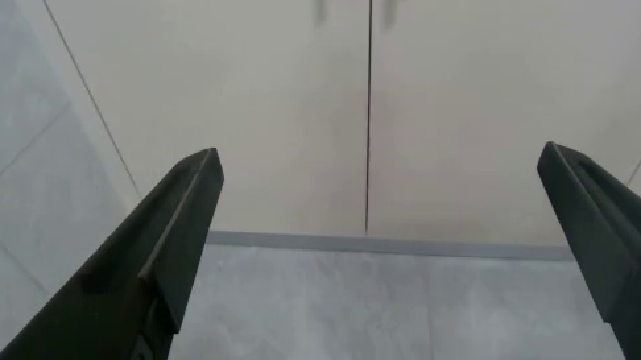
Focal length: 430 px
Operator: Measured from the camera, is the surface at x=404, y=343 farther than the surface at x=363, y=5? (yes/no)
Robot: yes
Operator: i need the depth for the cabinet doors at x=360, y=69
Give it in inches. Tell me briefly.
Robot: About 20.1 in.
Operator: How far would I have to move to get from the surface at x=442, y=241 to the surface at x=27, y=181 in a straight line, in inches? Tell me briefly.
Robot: The distance is about 23.7 in.
